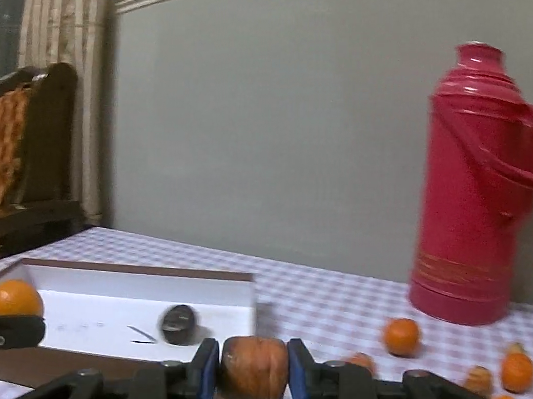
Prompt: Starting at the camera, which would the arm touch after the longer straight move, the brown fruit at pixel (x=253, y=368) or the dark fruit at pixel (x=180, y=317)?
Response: the dark fruit

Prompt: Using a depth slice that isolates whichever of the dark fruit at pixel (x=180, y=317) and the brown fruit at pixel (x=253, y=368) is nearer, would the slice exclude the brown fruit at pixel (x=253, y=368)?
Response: no

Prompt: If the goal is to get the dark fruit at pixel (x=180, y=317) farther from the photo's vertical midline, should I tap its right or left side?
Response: right

